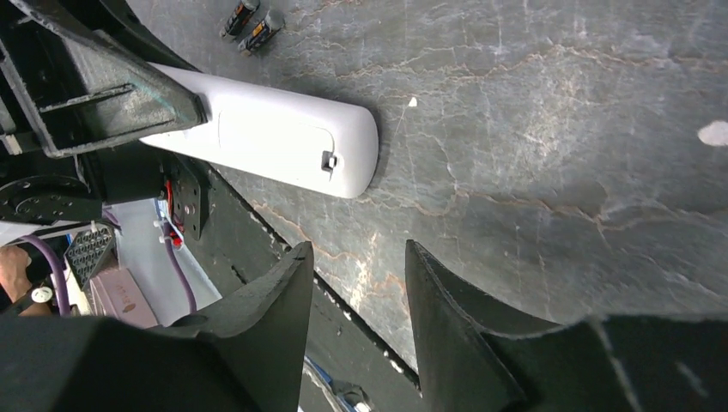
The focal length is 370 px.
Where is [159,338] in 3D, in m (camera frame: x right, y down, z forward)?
(-0.023, 0.015, 0.042)

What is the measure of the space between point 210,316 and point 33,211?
323 millimetres

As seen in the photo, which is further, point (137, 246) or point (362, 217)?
point (137, 246)

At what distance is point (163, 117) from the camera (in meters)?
0.180

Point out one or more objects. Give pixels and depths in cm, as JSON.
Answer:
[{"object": "small latch", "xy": [327, 159], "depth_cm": 16.8}]

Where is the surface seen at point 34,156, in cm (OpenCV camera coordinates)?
(-25.5, -3.9, 28.6)

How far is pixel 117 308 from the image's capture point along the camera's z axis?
0.591m

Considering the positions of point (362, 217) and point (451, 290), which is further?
point (362, 217)

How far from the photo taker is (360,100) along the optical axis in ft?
0.595

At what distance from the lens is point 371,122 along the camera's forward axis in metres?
0.170

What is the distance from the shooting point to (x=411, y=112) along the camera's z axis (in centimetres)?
16.1

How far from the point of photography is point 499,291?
14.7cm

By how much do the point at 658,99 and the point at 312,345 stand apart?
233 millimetres

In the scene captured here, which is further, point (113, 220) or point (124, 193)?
point (113, 220)

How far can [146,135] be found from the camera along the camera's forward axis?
18.5 centimetres

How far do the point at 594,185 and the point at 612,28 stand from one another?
0.150ft

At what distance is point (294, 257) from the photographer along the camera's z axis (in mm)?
123

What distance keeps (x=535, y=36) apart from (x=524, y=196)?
53 millimetres
